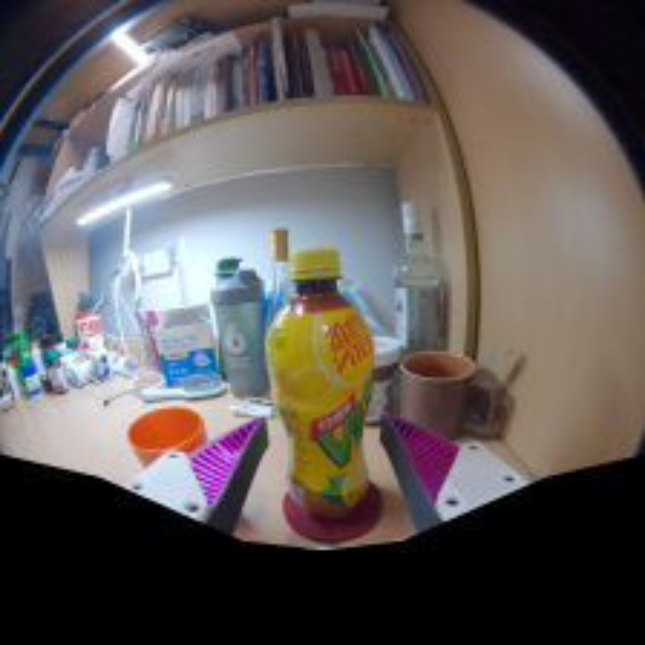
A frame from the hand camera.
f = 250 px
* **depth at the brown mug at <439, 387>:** 24.5 cm
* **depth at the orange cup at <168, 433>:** 19.5 cm
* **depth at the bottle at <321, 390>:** 13.4 cm
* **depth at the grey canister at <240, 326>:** 39.3 cm
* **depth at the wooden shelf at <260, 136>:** 32.9 cm
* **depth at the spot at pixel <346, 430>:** 14.5 cm
